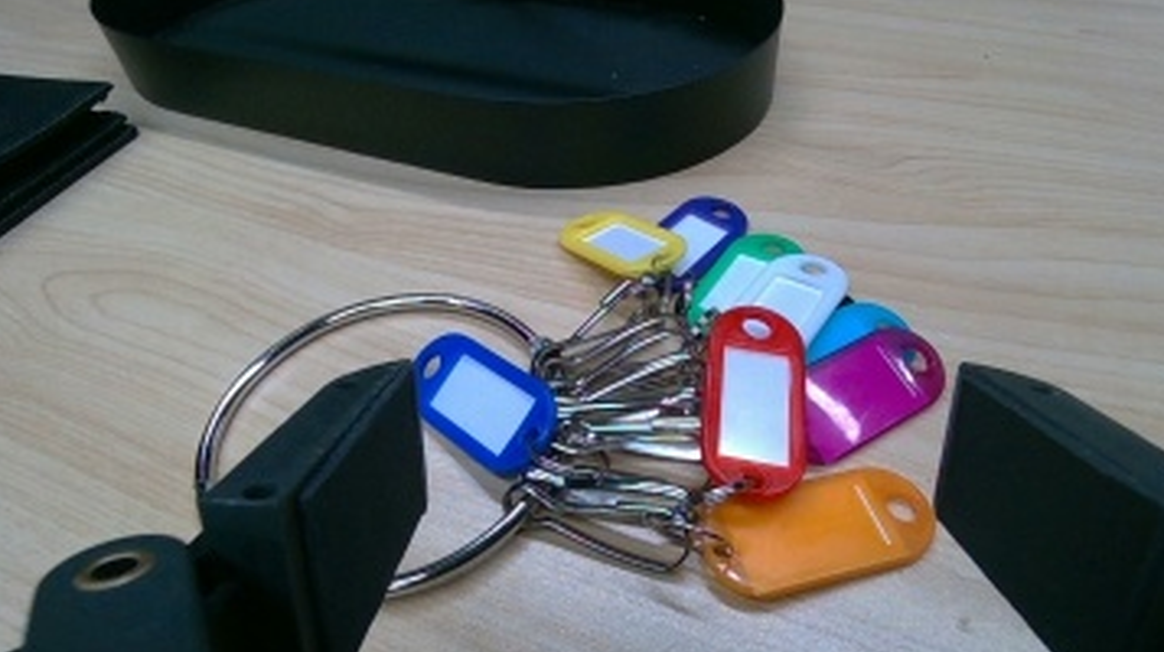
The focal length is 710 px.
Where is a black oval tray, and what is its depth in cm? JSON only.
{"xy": [617, 125], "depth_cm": 21.5}
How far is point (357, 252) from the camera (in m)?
0.211
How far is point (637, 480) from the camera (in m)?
0.141
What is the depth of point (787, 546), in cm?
13.4
